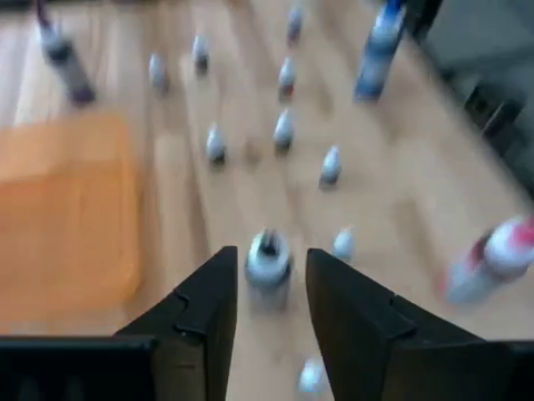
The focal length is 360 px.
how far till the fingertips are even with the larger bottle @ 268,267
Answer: 11.7 cm
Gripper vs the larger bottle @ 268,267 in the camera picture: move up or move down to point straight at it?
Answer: down
